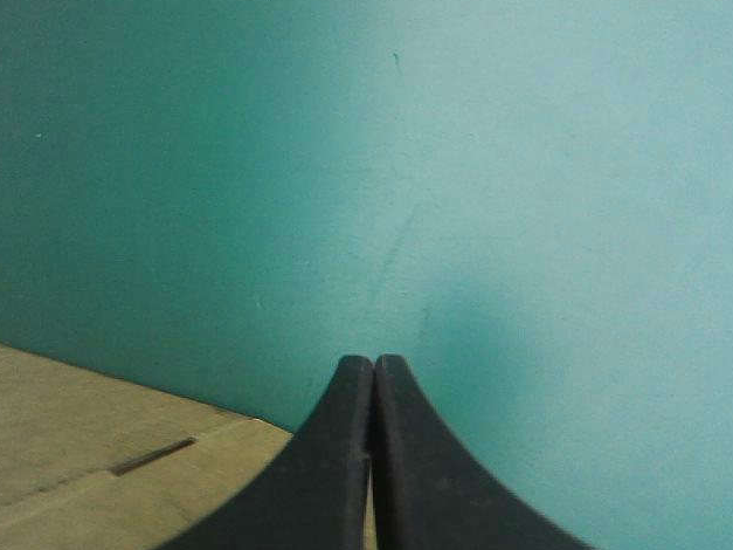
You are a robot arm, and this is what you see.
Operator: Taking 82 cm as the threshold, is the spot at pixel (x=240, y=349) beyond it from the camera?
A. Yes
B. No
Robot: B. No
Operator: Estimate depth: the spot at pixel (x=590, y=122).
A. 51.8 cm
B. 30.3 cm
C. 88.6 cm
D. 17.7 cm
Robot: B. 30.3 cm
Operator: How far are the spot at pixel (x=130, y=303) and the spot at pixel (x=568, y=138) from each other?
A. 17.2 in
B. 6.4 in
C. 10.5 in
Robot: C. 10.5 in
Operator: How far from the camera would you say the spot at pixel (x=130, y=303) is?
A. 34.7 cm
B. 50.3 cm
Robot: A. 34.7 cm
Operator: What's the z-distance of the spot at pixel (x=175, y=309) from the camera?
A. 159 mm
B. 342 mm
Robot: B. 342 mm
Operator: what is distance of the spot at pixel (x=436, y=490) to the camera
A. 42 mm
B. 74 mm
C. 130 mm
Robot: B. 74 mm
